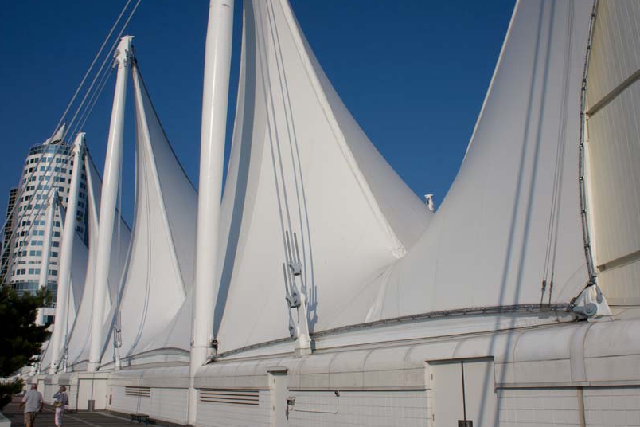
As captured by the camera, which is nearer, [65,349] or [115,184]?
[115,184]

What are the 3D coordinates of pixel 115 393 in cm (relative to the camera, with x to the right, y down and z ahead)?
(-692, 611, 2293)

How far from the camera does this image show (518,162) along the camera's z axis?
9075mm

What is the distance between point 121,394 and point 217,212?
945 centimetres

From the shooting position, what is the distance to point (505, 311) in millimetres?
8310

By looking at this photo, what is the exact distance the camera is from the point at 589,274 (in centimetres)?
744

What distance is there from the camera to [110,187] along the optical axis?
2723 centimetres

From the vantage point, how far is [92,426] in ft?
55.4

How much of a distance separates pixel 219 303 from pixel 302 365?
6.41 meters

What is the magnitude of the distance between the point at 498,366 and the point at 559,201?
241 cm

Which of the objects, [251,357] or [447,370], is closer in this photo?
[447,370]

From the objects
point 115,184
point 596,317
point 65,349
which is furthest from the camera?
point 65,349

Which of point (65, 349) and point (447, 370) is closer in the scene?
point (447, 370)

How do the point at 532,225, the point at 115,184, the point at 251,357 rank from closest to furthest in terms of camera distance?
1. the point at 532,225
2. the point at 251,357
3. the point at 115,184

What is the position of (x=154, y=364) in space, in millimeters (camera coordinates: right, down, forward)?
(-4985, 4555, 20355)

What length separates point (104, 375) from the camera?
966 inches

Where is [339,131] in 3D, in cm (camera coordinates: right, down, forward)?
(45, -187, 1505)

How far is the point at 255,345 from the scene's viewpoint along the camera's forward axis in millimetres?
13712

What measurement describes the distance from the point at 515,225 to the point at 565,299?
142 centimetres

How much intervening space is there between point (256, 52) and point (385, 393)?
11546 mm

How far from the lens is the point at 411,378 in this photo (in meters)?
8.27

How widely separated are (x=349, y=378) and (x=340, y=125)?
7.33m

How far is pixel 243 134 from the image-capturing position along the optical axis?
1828 centimetres
